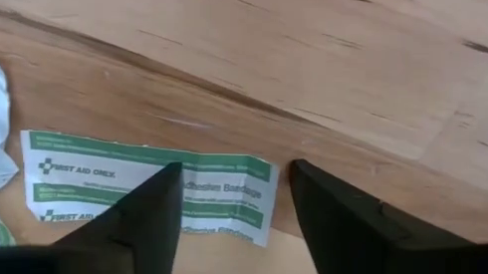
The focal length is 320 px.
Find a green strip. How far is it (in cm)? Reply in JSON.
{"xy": [202, 162], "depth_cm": 9.4}
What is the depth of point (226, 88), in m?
0.083
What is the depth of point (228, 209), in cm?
10.1
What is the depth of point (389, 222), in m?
0.064
